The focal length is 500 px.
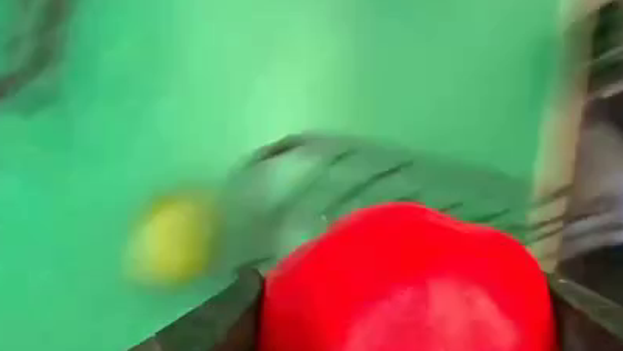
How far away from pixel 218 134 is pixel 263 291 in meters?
0.23

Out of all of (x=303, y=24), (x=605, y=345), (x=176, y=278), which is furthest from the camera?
(x=303, y=24)

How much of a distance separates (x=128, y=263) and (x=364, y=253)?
9.84 inches

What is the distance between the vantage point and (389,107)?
33.5cm

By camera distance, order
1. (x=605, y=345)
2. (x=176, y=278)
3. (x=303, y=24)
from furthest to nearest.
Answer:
(x=303, y=24)
(x=176, y=278)
(x=605, y=345)

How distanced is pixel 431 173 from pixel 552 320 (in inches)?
10.11

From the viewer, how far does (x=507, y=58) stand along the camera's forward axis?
0.35 m

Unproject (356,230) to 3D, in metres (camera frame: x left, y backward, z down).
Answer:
(-0.008, -0.088, 0.010)

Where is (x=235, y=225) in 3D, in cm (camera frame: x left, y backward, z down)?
(4.6, -31.4, 3.1)

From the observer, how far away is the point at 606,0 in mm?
371

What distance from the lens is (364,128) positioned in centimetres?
33.1

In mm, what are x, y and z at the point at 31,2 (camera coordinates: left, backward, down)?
(155, -300, -96)

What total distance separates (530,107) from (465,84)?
5.4 centimetres

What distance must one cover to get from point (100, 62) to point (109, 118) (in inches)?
1.28

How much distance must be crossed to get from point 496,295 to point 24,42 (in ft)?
1.00

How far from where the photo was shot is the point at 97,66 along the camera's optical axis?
0.30 meters

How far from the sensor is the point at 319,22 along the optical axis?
1.079 ft

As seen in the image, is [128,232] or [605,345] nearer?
[605,345]

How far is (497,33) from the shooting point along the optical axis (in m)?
0.35

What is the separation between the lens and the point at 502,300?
79 millimetres

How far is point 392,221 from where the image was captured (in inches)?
3.47
